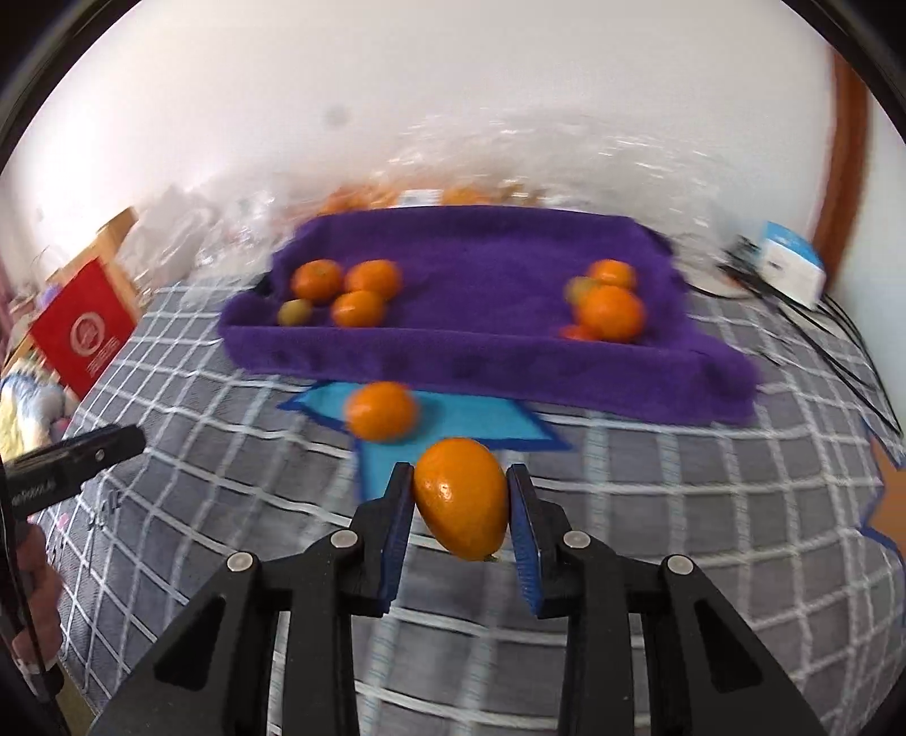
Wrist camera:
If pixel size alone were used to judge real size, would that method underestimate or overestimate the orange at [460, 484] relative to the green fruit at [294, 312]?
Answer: overestimate
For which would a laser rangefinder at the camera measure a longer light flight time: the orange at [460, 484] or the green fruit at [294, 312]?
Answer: the green fruit
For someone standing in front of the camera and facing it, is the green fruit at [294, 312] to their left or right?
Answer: right
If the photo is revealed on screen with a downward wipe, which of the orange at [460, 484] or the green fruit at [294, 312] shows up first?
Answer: the green fruit
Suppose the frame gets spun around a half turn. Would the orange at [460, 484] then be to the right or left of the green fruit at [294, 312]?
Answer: left
